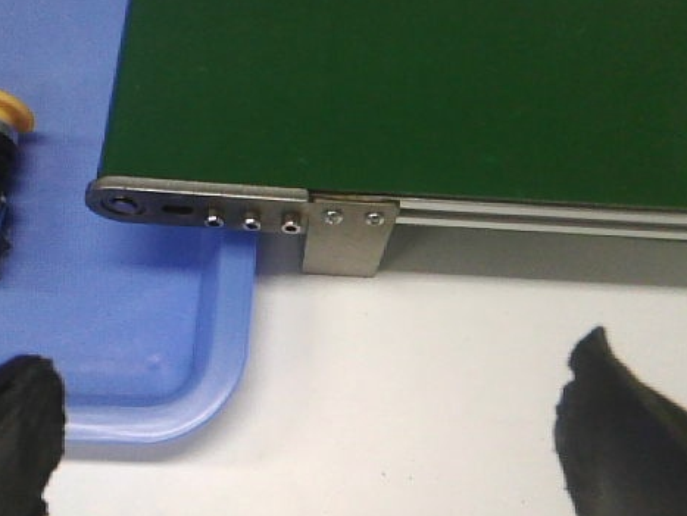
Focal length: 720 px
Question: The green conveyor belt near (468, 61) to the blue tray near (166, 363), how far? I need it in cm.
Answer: 17.6

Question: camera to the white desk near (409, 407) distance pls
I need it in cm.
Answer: 30.9

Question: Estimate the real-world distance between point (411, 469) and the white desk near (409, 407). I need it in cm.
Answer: 2.5

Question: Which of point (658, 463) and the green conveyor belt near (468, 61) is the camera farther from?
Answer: green conveyor belt near (468, 61)

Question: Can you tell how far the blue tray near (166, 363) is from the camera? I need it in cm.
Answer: 30.2

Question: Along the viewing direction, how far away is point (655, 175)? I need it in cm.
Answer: 27.9

